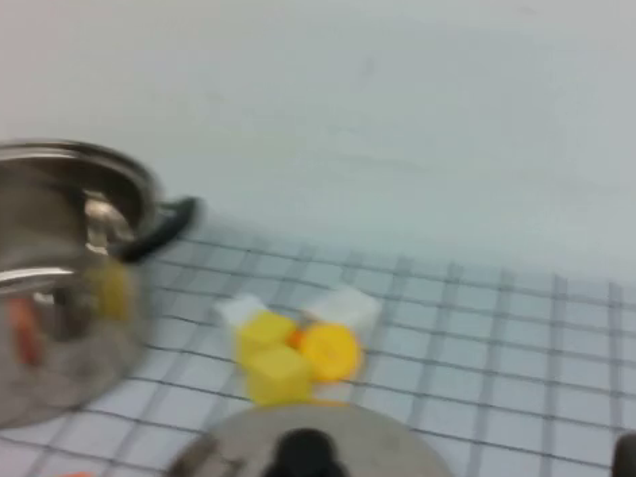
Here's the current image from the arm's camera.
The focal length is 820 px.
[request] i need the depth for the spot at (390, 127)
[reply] 0.74 m
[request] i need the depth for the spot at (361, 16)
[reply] 0.69 m
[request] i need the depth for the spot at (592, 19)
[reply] 0.65 m
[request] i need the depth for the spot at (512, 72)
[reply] 0.69 m
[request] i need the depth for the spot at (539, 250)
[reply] 0.77 m
